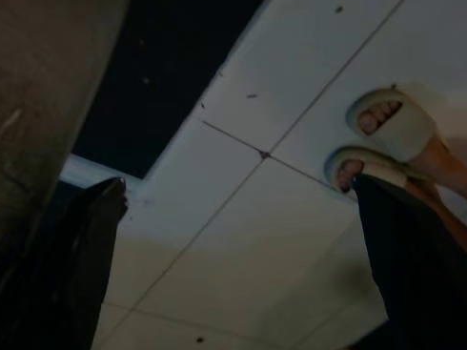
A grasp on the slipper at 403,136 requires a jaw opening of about 9.6 cm.
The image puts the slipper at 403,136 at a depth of 68.9 cm.
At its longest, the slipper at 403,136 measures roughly 13.8 cm.
